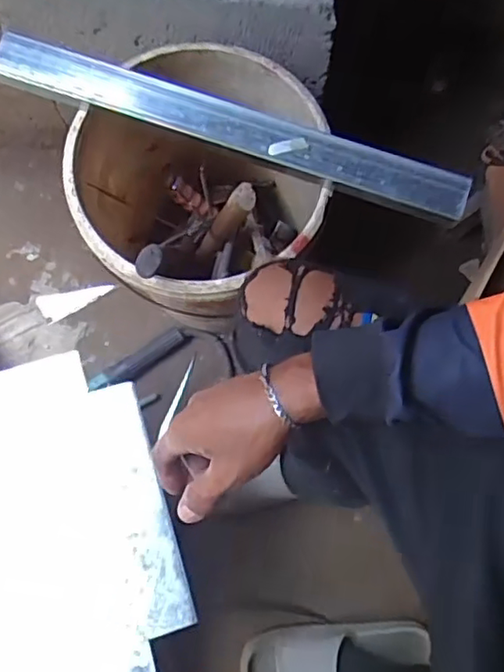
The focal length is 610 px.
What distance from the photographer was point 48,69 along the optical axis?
0.67 meters

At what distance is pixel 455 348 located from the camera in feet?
1.31

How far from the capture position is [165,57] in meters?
0.70

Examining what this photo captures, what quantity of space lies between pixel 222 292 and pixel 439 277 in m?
0.52

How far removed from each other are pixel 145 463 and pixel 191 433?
9.11 inches

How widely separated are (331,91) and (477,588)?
103.2 cm

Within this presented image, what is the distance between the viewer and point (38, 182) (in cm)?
104.2

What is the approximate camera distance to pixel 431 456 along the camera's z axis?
0.42 meters

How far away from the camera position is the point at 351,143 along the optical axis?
643 millimetres

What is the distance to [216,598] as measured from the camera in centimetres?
90.6

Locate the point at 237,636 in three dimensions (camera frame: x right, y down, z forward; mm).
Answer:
(-21, 441, 898)

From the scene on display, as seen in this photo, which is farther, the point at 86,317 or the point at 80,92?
the point at 86,317

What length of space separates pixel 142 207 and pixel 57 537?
0.47 metres

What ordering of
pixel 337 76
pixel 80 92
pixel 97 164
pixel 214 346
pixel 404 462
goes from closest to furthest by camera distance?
pixel 404 462 → pixel 80 92 → pixel 97 164 → pixel 214 346 → pixel 337 76

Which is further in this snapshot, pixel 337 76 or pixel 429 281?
pixel 337 76

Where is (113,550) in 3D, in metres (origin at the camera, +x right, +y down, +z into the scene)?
(-0.143, 0.222, 0.636)

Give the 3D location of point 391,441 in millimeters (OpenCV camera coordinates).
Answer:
(99, 75, 430)

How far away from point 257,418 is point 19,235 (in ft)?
2.51

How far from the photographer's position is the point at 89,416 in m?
0.69

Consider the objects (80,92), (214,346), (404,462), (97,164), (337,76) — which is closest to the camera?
(404,462)

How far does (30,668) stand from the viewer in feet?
2.04

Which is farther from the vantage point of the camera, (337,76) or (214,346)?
(337,76)

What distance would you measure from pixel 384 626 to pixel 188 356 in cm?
49.2
